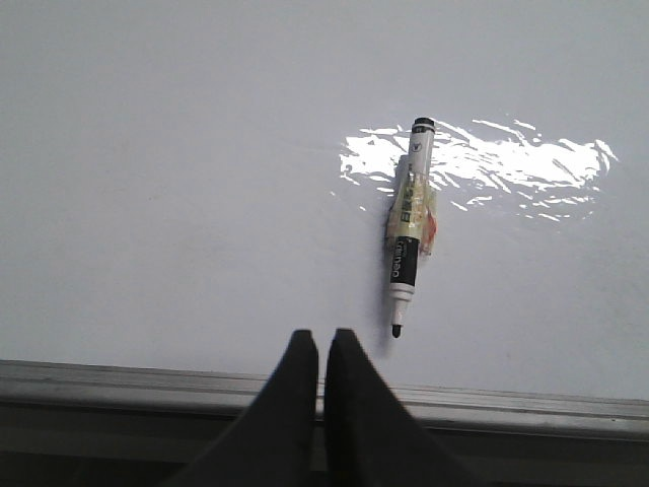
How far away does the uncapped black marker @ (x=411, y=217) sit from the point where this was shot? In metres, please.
Around 0.293m.
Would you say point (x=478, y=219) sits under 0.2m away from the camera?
No
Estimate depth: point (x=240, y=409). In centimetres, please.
I'd estimate 27.1cm.
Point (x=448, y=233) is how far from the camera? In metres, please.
0.320m from the camera.
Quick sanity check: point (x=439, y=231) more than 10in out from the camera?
Yes
